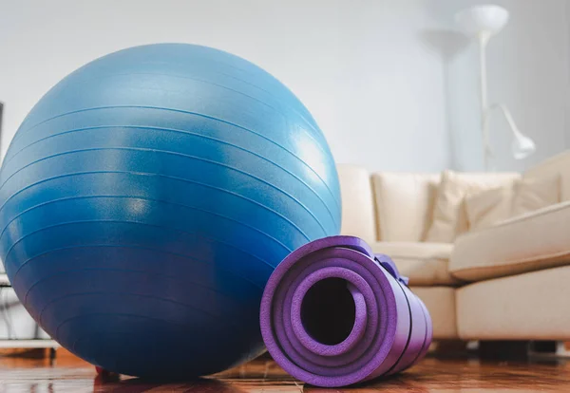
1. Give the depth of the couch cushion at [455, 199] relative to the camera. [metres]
4.88 m
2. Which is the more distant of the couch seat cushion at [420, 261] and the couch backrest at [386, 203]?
The couch backrest
